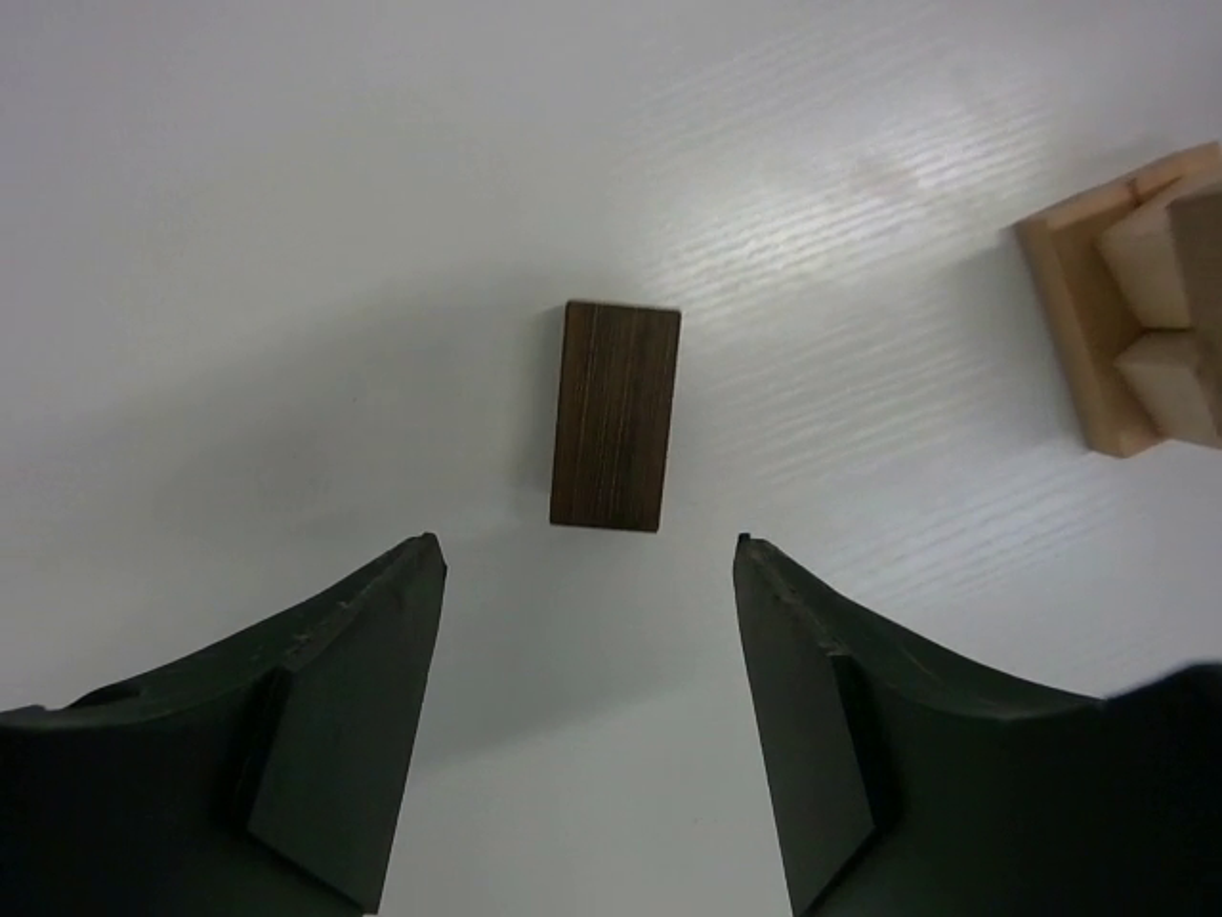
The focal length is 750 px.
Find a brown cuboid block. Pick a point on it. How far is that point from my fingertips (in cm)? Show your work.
Where the fingertips would meet: pixel (584, 552), depth ≈ 14.9 cm
Brown cuboid block: pixel (621, 348), depth ≈ 19.2 cm
Ahead = object depth - fingertip depth = 19.2 - 14.9 = 4.3 cm
Right of the fingertips ≈ 0.8 cm
Down from the fingertips ≈ -4.7 cm
Distance = √(ahead² + right² + down²) = √(4.3² + 0.8² + (-4.7)²) = 6.4 cm
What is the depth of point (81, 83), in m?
0.20
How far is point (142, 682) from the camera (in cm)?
7.8
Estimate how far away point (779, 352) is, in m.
0.22
